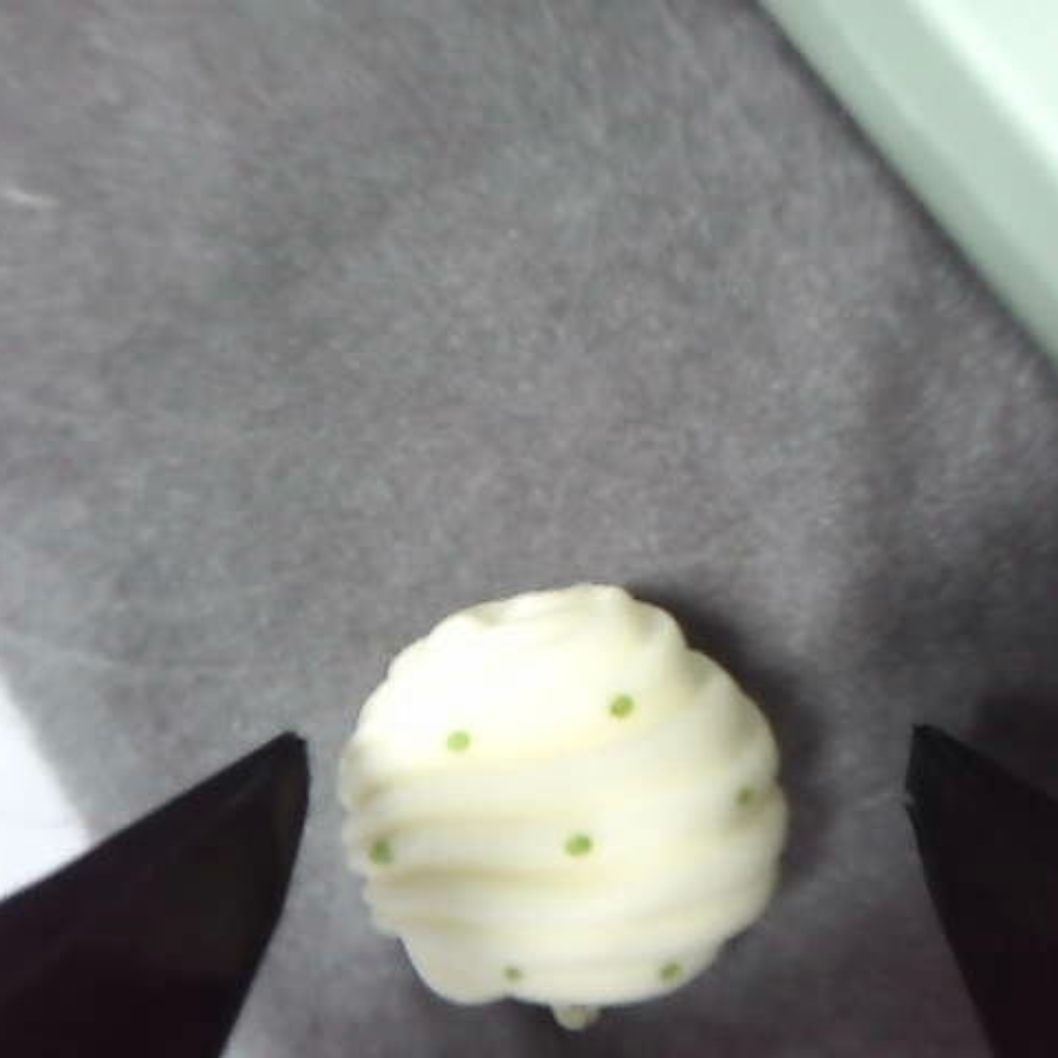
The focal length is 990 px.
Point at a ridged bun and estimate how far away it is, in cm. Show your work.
Pixel: (565, 827)
Edges: (402, 653), (710, 962)
Size in the image = √((710 − 402)² + (962 − 653)²) = 436 px
Real size ≈ 5.3 cm
Distance = focal length × real size / size in the image = 990 × 5.3 / 436 = 12.0 cm
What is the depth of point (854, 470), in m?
0.149
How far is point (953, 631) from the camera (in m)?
0.144
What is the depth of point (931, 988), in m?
0.137
